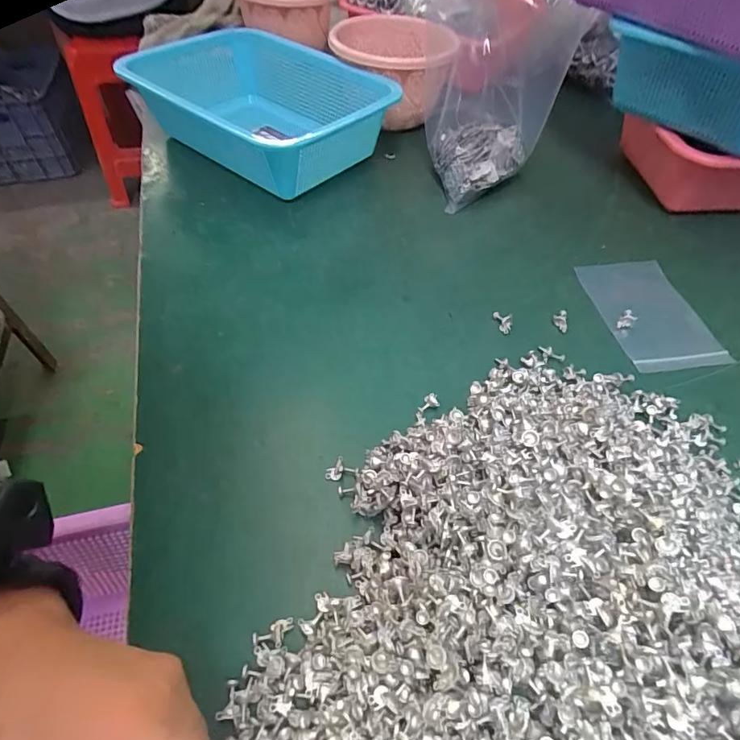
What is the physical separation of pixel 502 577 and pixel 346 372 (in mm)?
177

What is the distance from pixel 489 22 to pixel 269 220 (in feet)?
1.471

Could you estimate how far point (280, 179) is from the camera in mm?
429

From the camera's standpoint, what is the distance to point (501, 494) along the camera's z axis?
0.231 m

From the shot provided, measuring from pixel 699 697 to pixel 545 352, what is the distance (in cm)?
22.4

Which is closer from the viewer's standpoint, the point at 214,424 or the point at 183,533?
the point at 183,533

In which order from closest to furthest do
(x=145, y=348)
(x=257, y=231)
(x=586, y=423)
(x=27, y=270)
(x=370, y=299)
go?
1. (x=586, y=423)
2. (x=145, y=348)
3. (x=370, y=299)
4. (x=257, y=231)
5. (x=27, y=270)

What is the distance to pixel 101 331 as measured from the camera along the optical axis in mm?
1215

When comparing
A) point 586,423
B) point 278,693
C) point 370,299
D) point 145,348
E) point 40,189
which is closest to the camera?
point 278,693

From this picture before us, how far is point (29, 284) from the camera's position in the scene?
50.36 inches

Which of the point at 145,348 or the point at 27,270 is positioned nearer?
the point at 145,348

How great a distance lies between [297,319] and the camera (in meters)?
0.370

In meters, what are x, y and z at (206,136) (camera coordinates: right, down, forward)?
(-0.156, -0.222, 0.440)

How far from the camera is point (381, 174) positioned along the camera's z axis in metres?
0.509

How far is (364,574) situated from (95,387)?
1.097 metres

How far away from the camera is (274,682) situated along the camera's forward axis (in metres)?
0.212

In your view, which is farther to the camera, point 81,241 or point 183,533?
point 81,241

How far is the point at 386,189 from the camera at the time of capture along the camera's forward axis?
0.492 meters

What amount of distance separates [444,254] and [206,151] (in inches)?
10.72

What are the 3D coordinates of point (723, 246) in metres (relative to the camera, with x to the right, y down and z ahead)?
(0.343, -0.119, 0.445)

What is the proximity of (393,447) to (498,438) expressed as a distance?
0.066m

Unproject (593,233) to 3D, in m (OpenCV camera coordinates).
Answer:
(0.220, -0.134, 0.453)

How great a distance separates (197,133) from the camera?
447mm
